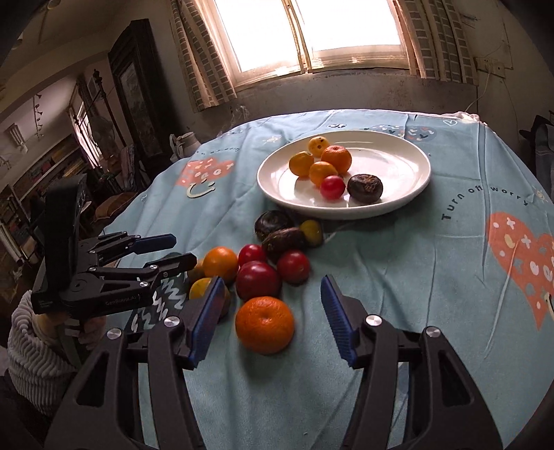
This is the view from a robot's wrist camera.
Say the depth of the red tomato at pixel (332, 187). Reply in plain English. Along the camera's viewing axis, the red tomato at pixel (332, 187) is 24cm out.
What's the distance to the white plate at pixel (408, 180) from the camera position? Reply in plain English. The white plate at pixel (408, 180) sits 24cm from the camera.
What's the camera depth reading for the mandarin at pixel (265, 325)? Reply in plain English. Seen from the camera, the mandarin at pixel (265, 325) lies at a depth of 14cm.
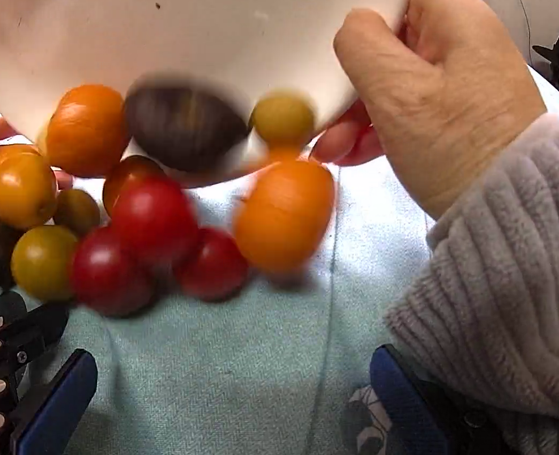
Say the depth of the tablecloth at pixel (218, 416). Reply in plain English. Along the camera's viewing axis, the tablecloth at pixel (218, 416) is 9cm out.
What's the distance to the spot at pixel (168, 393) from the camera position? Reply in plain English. The spot at pixel (168, 393) sits 10cm from the camera.
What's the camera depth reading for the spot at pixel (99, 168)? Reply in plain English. Seen from the camera, the spot at pixel (99, 168) lies at a depth of 12cm.
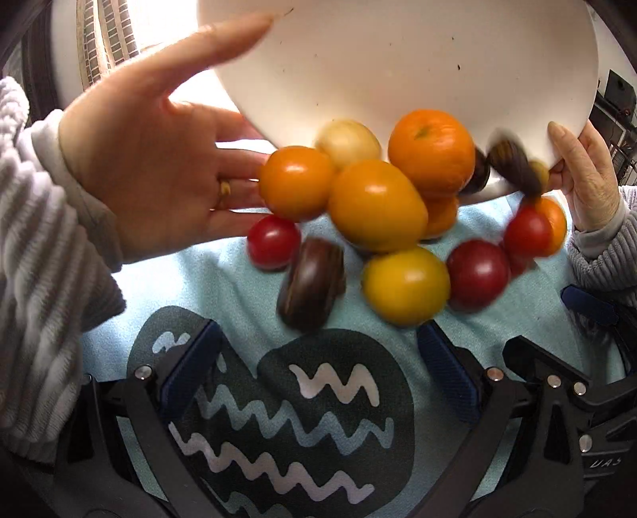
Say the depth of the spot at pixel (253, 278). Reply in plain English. Along the camera's viewing axis, the spot at pixel (253, 278) is 13cm out.
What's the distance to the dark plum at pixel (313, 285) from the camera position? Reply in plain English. The dark plum at pixel (313, 285) sits 9cm from the camera.
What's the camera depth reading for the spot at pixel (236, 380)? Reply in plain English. Seen from the camera, the spot at pixel (236, 380) lies at a depth of 10cm.
